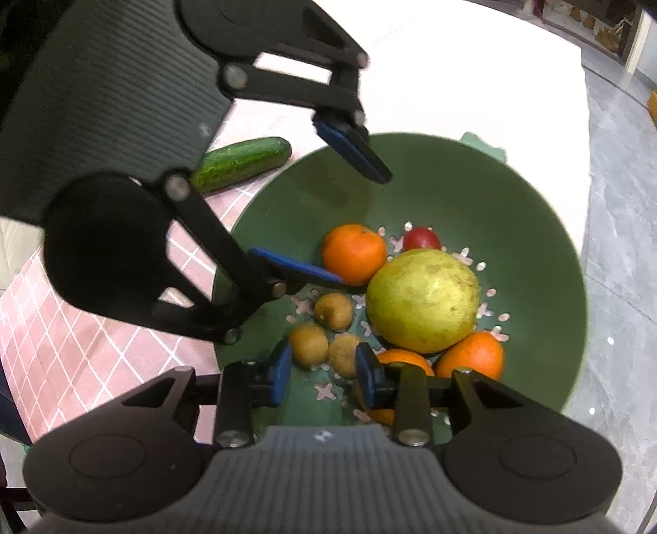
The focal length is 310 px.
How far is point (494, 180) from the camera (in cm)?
16.5
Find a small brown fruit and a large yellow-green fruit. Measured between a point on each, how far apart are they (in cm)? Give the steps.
Small brown fruit: at (334, 312), depth ≈ 19.9 cm
Large yellow-green fruit: at (423, 297), depth ≈ 15.6 cm
Gap across the image ≈ 4.7 cm
Depth gap = 19.9 - 15.6 = 4.3 cm
Straight-line distance = sqrt(gap across the image^2 + depth gap^2) = sqrt(4.7^2 + 4.3^2) = 6.4 cm
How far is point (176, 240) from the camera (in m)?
0.28
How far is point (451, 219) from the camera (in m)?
0.21
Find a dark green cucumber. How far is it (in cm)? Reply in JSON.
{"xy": [233, 164], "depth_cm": 26.4}
